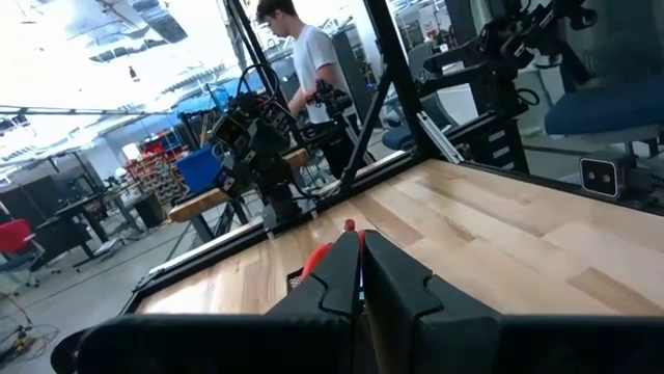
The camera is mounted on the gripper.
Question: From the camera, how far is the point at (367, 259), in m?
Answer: From the lens, the point at (367, 259) is about 0.090 m away.

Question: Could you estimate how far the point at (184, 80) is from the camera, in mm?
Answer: The distance from the camera to the point at (184, 80) is 4783 mm.

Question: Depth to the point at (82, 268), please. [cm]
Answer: The camera is separated from the point at (82, 268) by 514.3 cm.

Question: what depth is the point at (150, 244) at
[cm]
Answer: Measured from the camera, the point at (150, 244) is 480.9 cm away.

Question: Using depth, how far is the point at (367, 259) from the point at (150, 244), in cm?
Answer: The real-world distance between the point at (367, 259) and the point at (150, 244) is approximately 546.7 cm.

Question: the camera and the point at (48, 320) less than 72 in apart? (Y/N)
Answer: N

